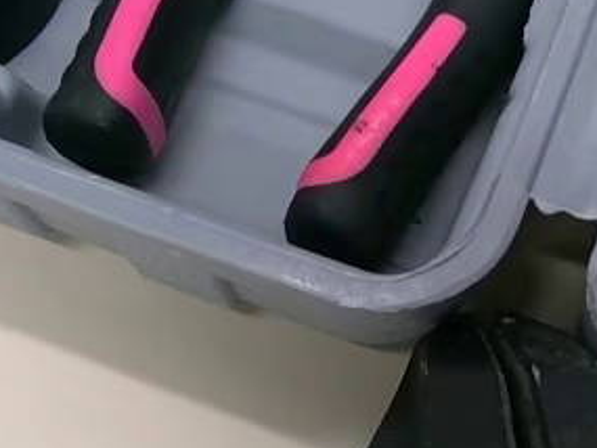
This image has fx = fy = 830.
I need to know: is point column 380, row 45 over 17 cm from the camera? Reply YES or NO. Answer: NO
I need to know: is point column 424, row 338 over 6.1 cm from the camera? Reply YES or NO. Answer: YES
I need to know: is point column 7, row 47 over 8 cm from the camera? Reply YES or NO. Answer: YES
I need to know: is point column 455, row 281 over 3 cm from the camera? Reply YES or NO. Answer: YES
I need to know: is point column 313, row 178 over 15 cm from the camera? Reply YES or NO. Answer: NO
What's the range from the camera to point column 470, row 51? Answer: approximately 9.5 cm
